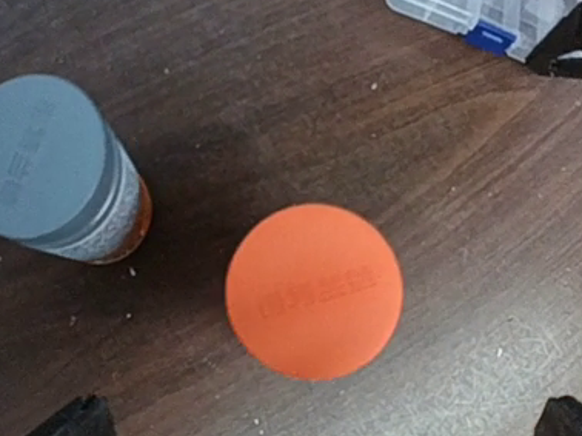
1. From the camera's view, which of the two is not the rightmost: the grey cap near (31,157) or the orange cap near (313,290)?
the grey cap
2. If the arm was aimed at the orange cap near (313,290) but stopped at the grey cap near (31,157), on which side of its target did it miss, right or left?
left
